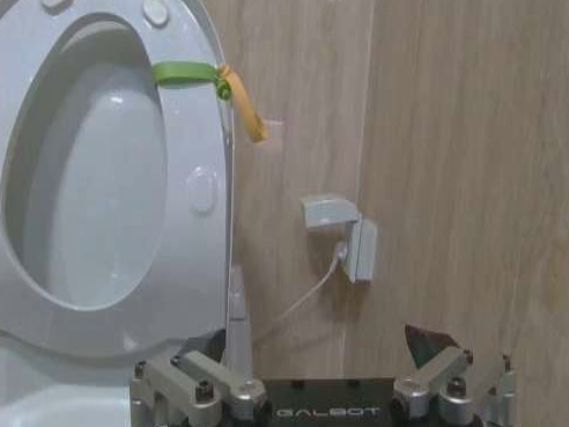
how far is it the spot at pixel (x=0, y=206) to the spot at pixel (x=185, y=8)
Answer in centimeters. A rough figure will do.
31
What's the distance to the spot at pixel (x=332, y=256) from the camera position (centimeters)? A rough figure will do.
90
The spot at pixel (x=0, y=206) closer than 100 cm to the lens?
yes
